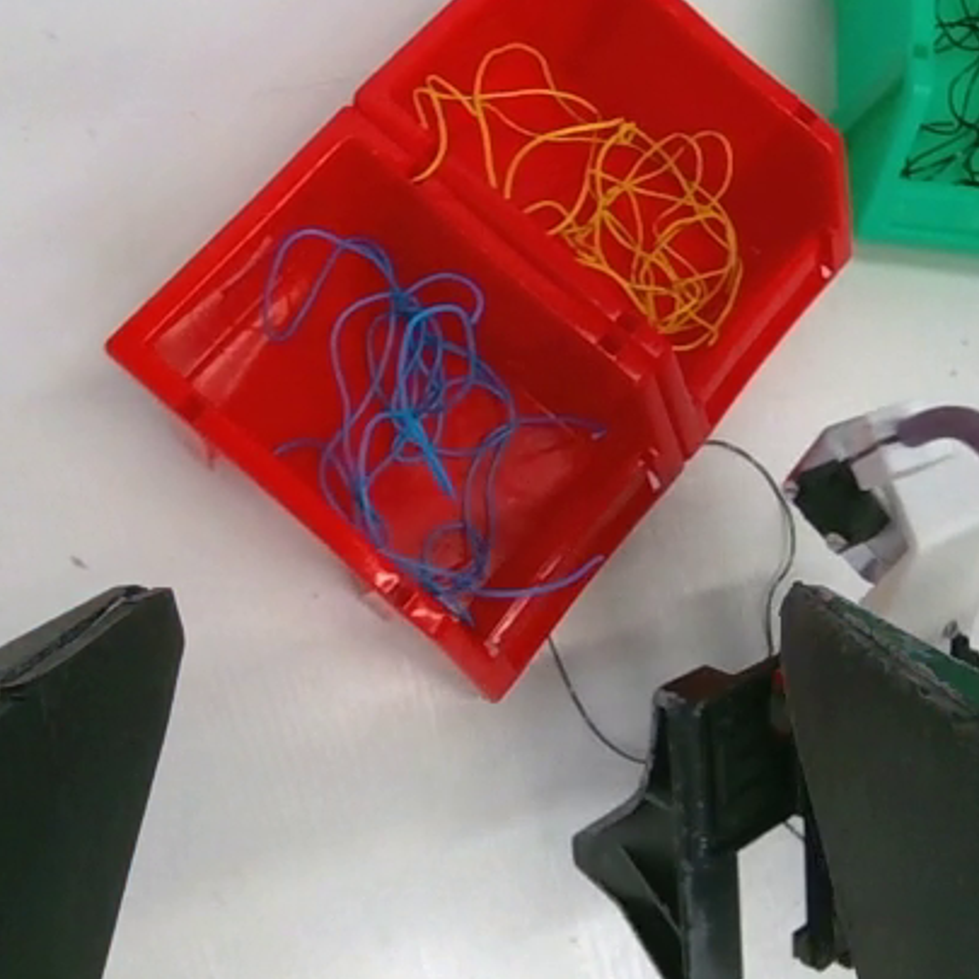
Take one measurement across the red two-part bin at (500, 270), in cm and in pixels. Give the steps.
Physical size ≈ 17.8 cm
Edge pixels: (332, 121), (697, 445)
Apparent size = √((697 - 332)² + (445 - 121)²) = 488 px
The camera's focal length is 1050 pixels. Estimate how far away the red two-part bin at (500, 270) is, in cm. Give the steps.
Depth = focal length · physical size / apparent size = 1050 · 17.8 / 488 = 38.3 cm
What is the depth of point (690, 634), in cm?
43.5
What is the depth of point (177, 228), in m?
0.42
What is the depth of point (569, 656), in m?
0.42
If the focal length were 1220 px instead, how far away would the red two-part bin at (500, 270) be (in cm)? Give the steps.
Depth = focal length · physical size / apparent size = 1220 · 17.8 / 488 = 44.5 cm
